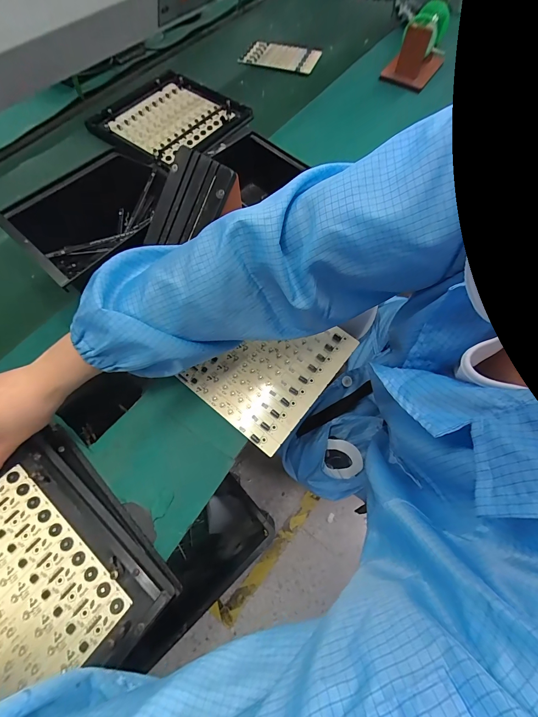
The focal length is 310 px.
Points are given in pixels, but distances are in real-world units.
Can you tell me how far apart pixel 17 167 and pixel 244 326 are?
2.084 feet

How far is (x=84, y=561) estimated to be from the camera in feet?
1.015

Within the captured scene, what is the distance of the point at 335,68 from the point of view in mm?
789

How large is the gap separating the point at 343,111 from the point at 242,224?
0.619 m

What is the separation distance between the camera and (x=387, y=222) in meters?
0.218

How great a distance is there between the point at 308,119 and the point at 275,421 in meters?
0.632

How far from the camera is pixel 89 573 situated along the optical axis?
12.01 inches

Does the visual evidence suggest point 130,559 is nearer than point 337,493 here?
Yes

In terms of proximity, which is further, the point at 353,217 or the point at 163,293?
the point at 163,293

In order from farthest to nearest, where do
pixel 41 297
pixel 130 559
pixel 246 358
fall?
pixel 41 297, pixel 246 358, pixel 130 559

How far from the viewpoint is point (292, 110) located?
2.416 ft

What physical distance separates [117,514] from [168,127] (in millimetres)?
714

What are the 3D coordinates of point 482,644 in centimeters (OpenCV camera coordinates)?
(9.2, 12.4, 13.4)

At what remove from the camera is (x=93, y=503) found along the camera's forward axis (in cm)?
33.4

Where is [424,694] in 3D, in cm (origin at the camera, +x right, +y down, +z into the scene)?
(6.3, 13.6, 12.6)

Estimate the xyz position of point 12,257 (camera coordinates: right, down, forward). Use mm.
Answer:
(-422, -167, 510)

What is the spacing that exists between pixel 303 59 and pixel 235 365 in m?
0.826

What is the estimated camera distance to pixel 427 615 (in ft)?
0.492

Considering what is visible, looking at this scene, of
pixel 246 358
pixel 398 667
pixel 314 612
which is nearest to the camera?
pixel 398 667

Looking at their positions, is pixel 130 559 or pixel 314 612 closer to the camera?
pixel 130 559

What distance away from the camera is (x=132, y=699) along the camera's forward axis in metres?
0.198

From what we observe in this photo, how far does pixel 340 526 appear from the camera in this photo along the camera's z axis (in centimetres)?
98.5

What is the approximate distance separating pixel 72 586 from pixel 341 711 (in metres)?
0.284
